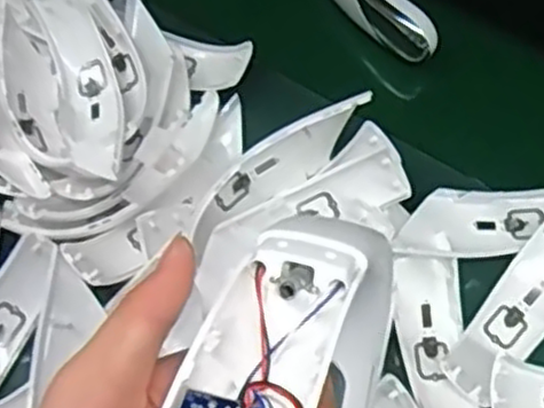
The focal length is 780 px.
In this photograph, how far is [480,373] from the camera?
0.528 m

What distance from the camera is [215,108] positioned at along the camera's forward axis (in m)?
0.631

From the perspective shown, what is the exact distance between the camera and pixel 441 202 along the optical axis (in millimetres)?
580

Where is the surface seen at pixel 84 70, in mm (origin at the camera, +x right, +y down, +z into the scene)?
(-151, -108, 631)

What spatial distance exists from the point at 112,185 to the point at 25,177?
6.2 centimetres

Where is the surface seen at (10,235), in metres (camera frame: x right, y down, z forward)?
(-0.190, 0.022, 0.582)

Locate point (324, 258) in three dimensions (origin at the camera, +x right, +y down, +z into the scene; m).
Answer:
(0.019, 0.019, 0.273)

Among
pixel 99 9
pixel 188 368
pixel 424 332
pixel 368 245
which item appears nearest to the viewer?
pixel 188 368

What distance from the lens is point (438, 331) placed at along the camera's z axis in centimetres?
57.1

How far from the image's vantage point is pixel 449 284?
0.580 metres

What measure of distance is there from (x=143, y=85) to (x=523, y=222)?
31.9 centimetres

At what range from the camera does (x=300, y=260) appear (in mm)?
273

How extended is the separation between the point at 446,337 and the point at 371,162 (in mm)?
140

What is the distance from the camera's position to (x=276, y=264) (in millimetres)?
273

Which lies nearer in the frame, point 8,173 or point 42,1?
point 8,173

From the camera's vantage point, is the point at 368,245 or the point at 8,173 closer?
the point at 368,245

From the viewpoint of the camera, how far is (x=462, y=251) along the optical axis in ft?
1.839

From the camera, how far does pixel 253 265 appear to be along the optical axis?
10.91 inches

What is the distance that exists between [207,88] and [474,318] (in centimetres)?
27.4

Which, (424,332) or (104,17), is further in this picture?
(104,17)

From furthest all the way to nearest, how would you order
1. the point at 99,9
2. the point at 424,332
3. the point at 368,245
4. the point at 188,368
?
the point at 99,9 > the point at 424,332 > the point at 368,245 > the point at 188,368

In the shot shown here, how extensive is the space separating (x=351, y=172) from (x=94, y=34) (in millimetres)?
242

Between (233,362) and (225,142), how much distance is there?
34.4 cm
